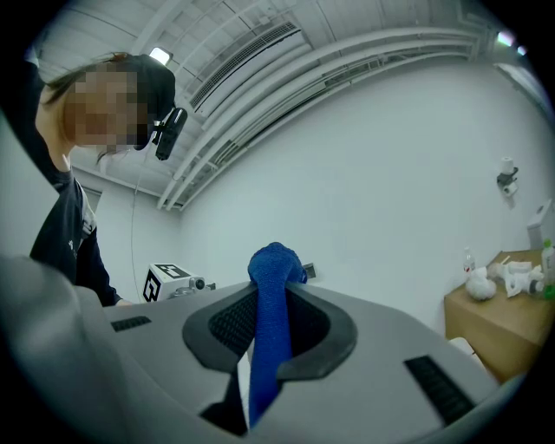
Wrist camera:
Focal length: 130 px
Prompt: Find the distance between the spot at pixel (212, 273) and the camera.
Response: 1.42 m

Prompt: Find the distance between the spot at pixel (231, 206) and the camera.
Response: 1.49 m

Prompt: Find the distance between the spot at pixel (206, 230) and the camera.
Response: 1.68 m

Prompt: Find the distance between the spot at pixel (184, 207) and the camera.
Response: 2.30 m

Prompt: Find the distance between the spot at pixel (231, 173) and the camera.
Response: 1.67 m

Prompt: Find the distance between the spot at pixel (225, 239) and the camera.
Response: 1.40 m

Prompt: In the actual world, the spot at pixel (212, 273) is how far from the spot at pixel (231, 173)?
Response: 1.30 m

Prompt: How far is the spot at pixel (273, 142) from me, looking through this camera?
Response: 1.36 m

